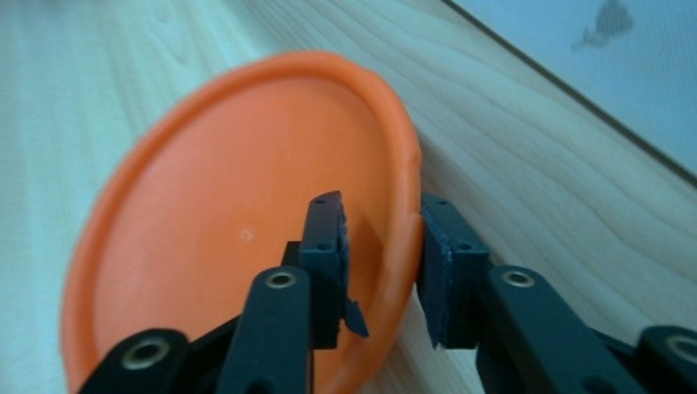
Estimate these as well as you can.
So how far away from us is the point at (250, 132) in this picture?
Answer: Somewhere near 0.161 meters.
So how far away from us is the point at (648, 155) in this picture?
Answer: Somewhere near 0.127 meters.
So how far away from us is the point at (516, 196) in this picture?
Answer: Somewhere near 0.131 meters.
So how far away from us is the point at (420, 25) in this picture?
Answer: Somewhere near 0.180 meters.
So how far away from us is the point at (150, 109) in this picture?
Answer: Somewhere near 0.195 meters.
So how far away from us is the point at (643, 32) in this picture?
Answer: Somewhere near 0.105 meters.
